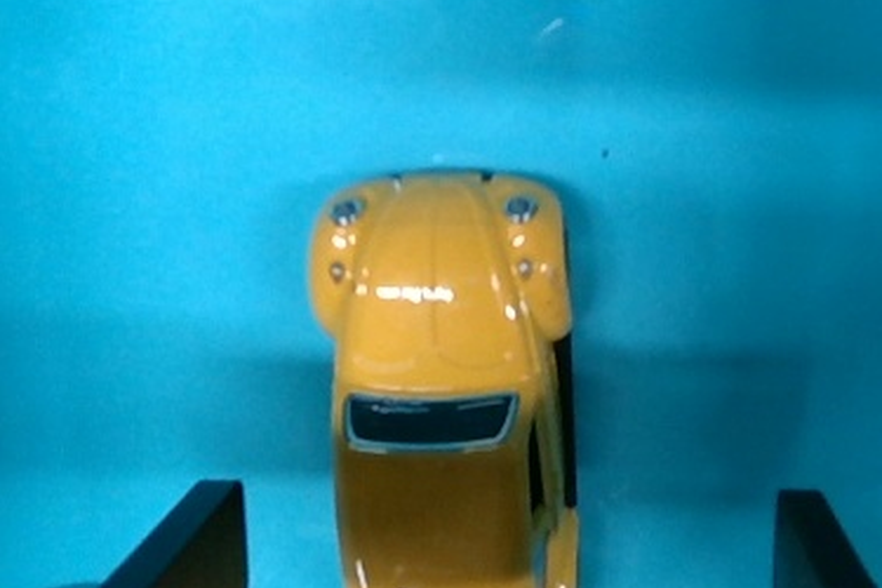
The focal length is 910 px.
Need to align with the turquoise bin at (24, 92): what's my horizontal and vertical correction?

left by 9.8 cm, up by 8.2 cm

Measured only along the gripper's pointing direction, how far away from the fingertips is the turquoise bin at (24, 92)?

approx. 2.3 cm

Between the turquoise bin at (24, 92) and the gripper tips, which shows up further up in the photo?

the turquoise bin at (24, 92)

